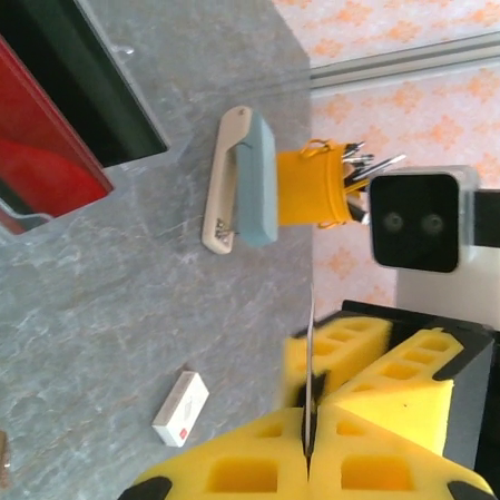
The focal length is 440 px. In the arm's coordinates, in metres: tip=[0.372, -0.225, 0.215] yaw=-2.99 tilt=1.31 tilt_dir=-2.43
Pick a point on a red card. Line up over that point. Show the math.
Red card: pixel (18, 124)
Going straight down, the gripper lands: left of the picture
Offset right in the picture ≈ 0.037 m
Offset up in the picture ≈ 0.105 m
Picture right, in the arm's axes = (cos(yaw), sin(yaw)) = (cos(-2.99), sin(-2.99)) = (-0.989, -0.151)
Picture up, in the arm's axes = (-sin(yaw), cos(yaw)) = (0.151, -0.989)
Move = offset right * picture right + offset up * picture up = 0.037 * (-0.989, -0.151) + 0.105 * (0.151, -0.989) = (-0.021, -0.109) m
Target = tip + move = (0.372, -0.225) + (-0.021, -0.109) = (0.351, -0.334) m
Length of the move = sqrt((-0.021)^2 + (-0.109)^2) = 0.111 m
Already lined up (within 0.02 m)? 0.111 >= 0.02, so no
